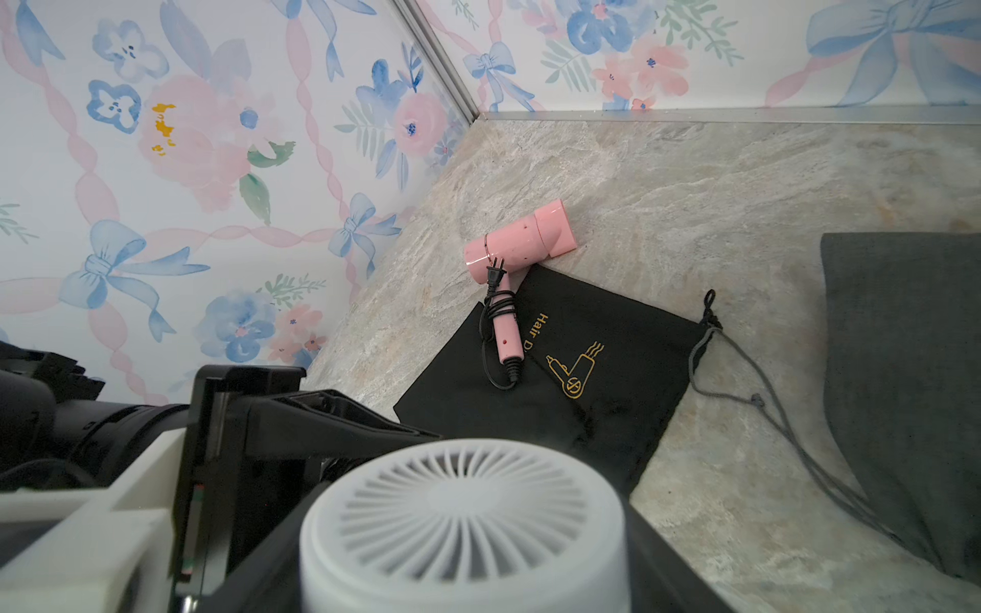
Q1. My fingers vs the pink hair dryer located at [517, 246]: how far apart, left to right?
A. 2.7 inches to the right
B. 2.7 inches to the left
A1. A. 2.7 inches to the right

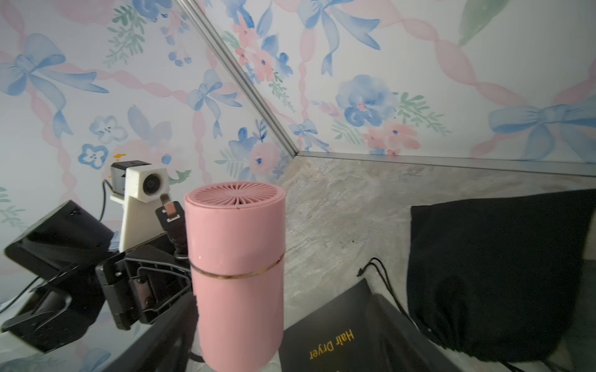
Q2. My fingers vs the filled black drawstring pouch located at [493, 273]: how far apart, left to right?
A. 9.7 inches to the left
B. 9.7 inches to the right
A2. B. 9.7 inches to the right

